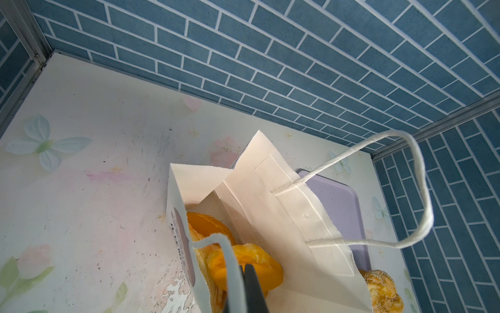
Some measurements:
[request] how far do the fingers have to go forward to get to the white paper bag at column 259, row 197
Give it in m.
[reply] I'd say 0.131 m.
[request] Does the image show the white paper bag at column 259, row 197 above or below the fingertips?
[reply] The white paper bag at column 259, row 197 appears above the fingertips in the image.
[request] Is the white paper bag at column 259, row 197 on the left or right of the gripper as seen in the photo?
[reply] Right.
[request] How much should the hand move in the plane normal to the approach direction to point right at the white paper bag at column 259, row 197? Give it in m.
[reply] Move the gripper 0.023 m right and 0.048 m down.
